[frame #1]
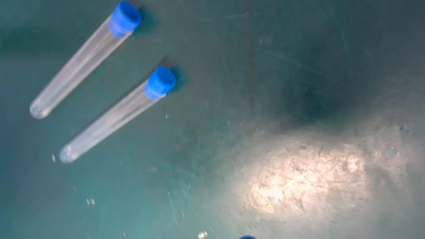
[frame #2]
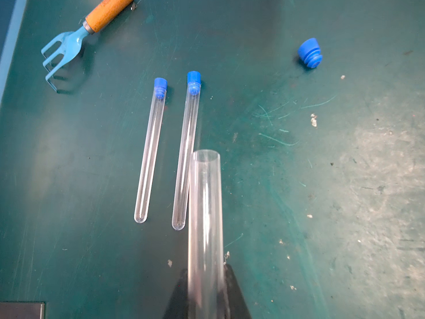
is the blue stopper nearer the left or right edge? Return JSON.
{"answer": "right"}
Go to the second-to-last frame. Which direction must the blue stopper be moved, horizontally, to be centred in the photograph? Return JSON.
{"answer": "right"}
